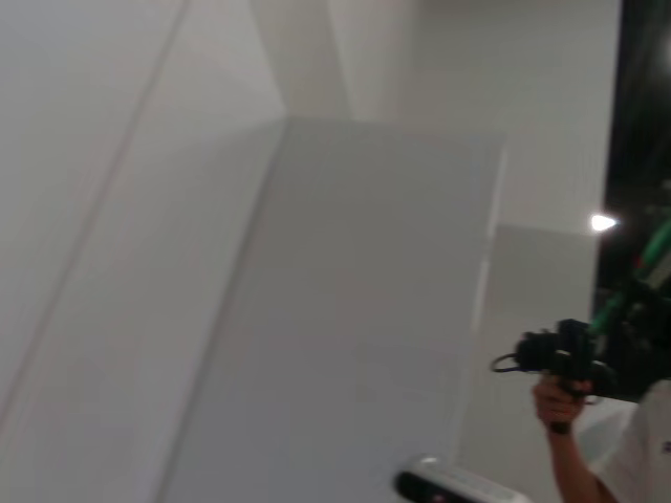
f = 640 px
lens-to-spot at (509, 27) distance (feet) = 8.8
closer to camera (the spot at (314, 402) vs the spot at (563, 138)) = spot at (314, 402)
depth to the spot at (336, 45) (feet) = 4.8
